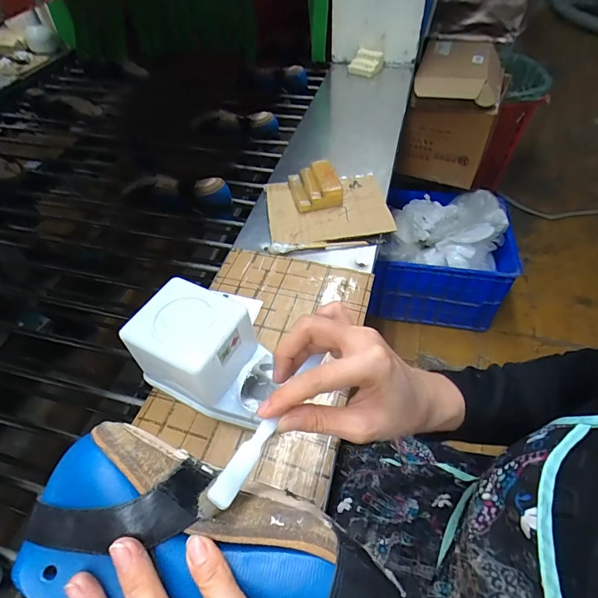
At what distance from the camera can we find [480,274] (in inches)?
49.45

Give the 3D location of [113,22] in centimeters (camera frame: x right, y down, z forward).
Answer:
(-59.7, -89.0, 123.7)

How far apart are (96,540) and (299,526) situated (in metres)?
0.103

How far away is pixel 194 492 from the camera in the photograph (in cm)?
20.7

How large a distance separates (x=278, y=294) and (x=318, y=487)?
0.271 meters

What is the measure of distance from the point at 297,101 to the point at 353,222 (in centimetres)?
63.0

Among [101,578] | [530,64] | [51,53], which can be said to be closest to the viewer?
[101,578]

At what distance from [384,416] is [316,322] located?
0.242 ft

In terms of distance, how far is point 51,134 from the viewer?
1.157 meters

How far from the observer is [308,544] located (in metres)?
0.202

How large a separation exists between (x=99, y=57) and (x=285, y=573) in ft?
5.065

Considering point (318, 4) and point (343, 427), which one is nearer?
point (343, 427)

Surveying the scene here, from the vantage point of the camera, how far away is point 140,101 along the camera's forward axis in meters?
1.240

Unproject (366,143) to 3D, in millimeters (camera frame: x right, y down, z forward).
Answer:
(153, -354, 877)

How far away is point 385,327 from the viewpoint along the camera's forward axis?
1.508 m

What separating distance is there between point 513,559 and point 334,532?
100mm

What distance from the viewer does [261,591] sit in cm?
19.6

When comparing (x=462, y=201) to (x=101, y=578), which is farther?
(x=462, y=201)

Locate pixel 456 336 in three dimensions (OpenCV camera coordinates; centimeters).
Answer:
(61.6, 14.6, 150.8)

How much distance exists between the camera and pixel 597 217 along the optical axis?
1.937 meters

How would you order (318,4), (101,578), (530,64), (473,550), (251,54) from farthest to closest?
(530,64), (251,54), (318,4), (473,550), (101,578)

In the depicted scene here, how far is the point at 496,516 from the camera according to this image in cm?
23.6
